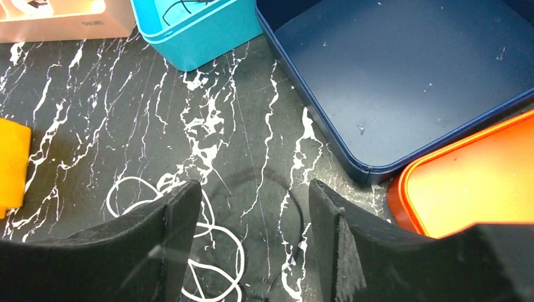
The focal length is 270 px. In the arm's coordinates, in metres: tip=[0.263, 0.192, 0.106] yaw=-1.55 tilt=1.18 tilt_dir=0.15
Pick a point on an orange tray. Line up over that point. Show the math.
Orange tray: at (464, 187)
Where the gripper would land: (289, 203)
Error right in the picture ≈ 0.133 m
Error up in the picture ≈ 0.006 m
Picture right, in the arm's axes = (cos(yaw), sin(yaw)) = (cos(-1.55), sin(-1.55)) = (0.021, -1.000)
Picture up, in the arm's axes = (-sin(yaw), cos(yaw)) = (1.000, 0.021)
Move = error right × picture right + error up × picture up = 0.133 × (0.021, -1.000) + 0.006 × (1.000, 0.021) = (0.009, -0.133) m
Target = tip + move = (0.263, 0.192) + (0.009, -0.133) = (0.272, 0.059) m
Length of the move = √(0.009² + (-0.133)²) = 0.133 m
Lined up to begin with (within 0.02 m)? 0.133 ≥ 0.02, so no
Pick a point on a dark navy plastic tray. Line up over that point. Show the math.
Dark navy plastic tray: at (410, 69)
Where the gripper would land: (289, 203)
Error right in the picture ≈ 0.111 m
Error up in the picture ≈ 0.109 m
Picture right, in the arm's axes = (cos(yaw), sin(yaw)) = (cos(-1.55), sin(-1.55)) = (0.021, -1.000)
Picture up, in the arm's axes = (-sin(yaw), cos(yaw)) = (1.000, 0.021)
Move = error right × picture right + error up × picture up = 0.111 × (0.021, -1.000) + 0.109 × (1.000, 0.021) = (0.111, -0.109) m
Target = tip + move = (0.263, 0.192) + (0.111, -0.109) = (0.374, 0.083) m
Length of the move = √(0.111² + (-0.109)²) = 0.156 m
Lined up to begin with (within 0.02 m)? 0.156 ≥ 0.02, so no
